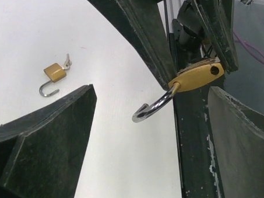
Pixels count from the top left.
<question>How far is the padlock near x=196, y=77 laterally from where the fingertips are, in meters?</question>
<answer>About 0.028 m right, I think.</answer>
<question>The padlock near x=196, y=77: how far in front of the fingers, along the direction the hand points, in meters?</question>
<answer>0.014 m along the approach axis.</answer>
